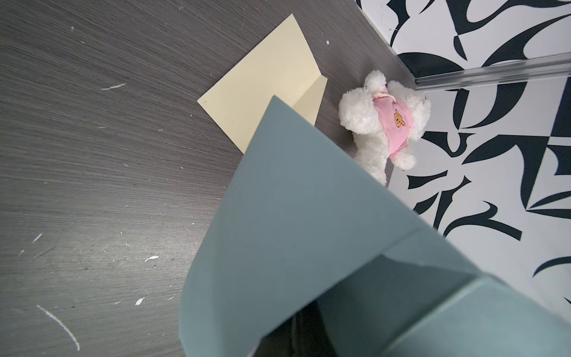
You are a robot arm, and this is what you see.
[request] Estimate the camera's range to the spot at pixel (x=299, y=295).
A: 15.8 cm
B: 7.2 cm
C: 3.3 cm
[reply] B: 7.2 cm
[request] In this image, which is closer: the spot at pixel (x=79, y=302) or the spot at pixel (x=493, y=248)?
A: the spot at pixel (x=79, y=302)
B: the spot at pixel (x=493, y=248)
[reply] A: the spot at pixel (x=79, y=302)
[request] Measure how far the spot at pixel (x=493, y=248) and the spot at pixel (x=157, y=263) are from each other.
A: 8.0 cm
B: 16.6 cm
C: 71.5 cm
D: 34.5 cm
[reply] C: 71.5 cm
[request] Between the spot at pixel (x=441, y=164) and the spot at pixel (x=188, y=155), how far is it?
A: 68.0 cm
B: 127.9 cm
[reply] A: 68.0 cm
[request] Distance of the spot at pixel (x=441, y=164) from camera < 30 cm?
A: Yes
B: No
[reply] B: No
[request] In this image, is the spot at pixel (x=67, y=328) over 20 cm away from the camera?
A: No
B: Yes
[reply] B: Yes
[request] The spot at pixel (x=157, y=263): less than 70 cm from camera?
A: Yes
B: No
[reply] A: Yes
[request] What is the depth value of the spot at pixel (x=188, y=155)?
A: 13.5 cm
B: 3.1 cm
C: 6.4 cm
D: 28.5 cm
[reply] D: 28.5 cm
